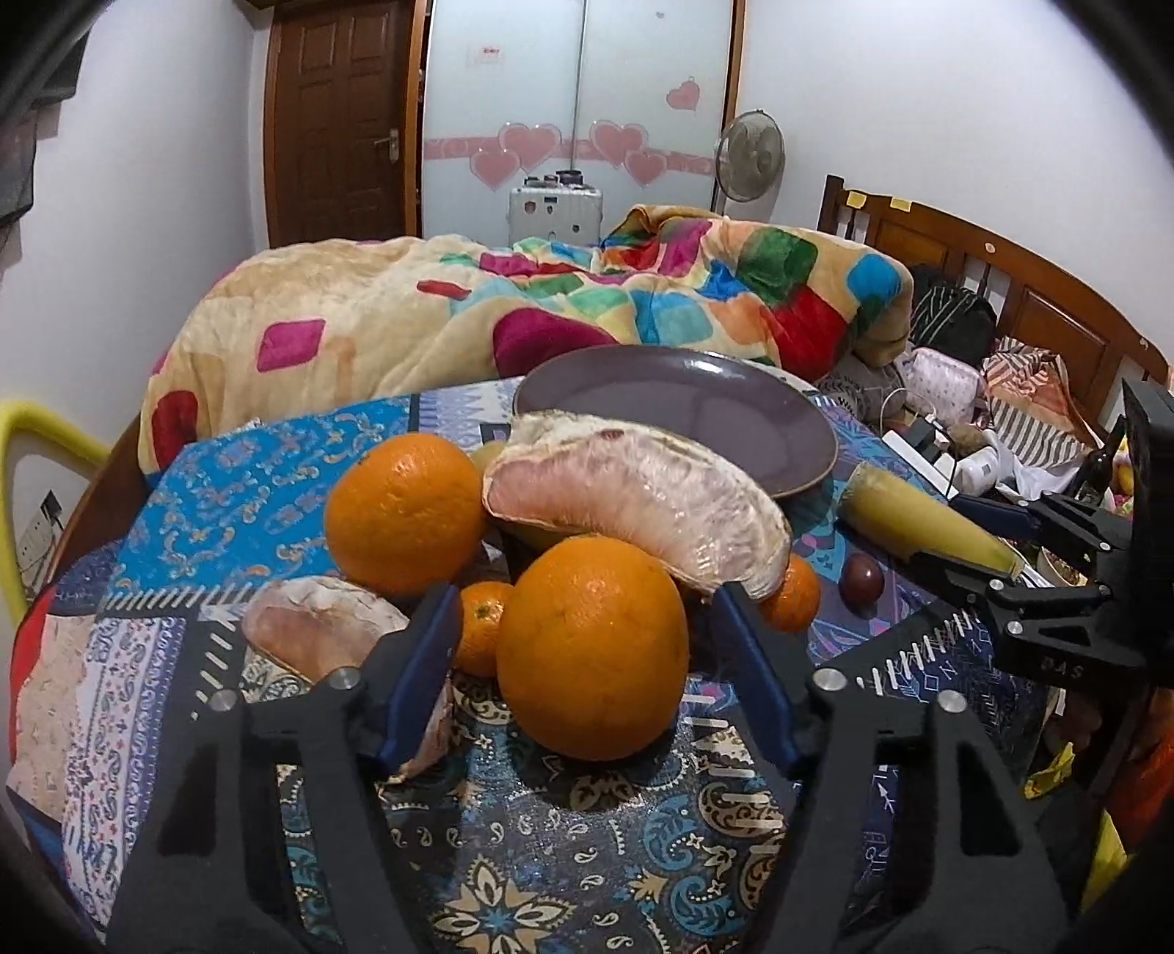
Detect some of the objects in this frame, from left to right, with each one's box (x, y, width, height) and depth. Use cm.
colorful blanket: [139, 206, 773, 269]; 45.7 cm
orange fruit: [324, 433, 160, 164]; 13.9 cm
orange fruit: [453, 580, 61, 98]; 13.6 cm
peeled pomelo segment: [483, 411, 308, 189]; 14.9 cm
orange fruit: [497, 536, 192, 225]; 9.5 cm
dark gray plate: [514, 345, 324, 153]; 28.9 cm
electric fan: [715, 110, 71, 111]; 137.1 cm
orange fruit: [759, 552, 62, 81]; 13.6 cm

